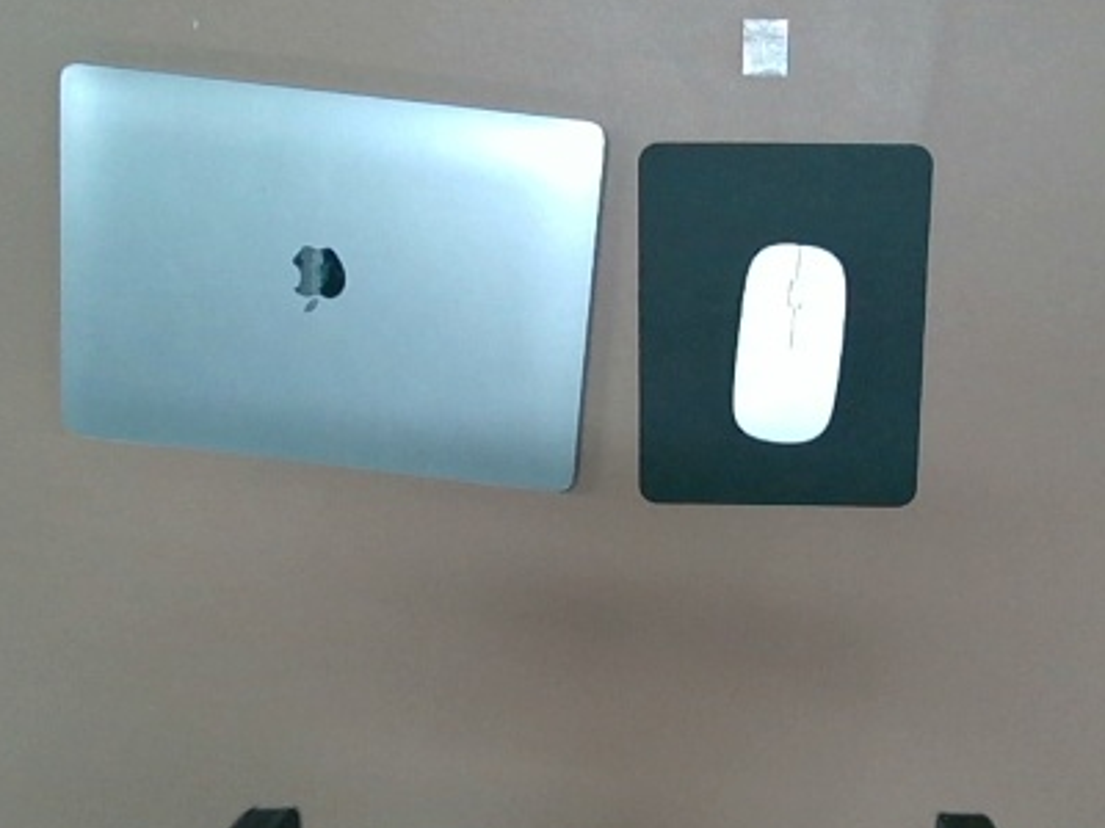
Question: With the gripper opened to 12 cm, will the white mouse seen at column 791, row 343 fit between the fingers? Format: JSON
Answer: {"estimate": true}

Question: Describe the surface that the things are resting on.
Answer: A plain brownish-grey surface

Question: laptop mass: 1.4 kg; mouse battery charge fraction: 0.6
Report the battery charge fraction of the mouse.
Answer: The mouse's battery charge fraction is 0.6.

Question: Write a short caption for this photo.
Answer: Closed laptop beside a mouse on a mouse pad

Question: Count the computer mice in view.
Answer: There is one computer mouse.

